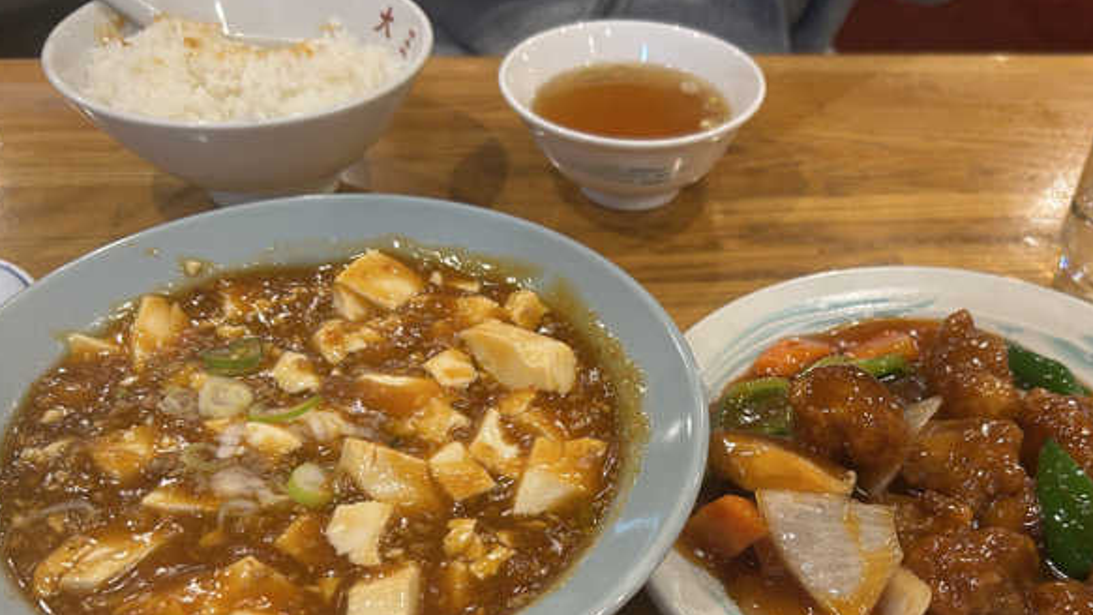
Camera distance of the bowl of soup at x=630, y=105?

49.8 cm.

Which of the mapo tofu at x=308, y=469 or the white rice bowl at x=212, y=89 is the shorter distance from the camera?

The mapo tofu.

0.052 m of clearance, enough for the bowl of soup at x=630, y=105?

No.

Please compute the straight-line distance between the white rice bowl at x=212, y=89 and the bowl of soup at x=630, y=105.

16.8 cm.

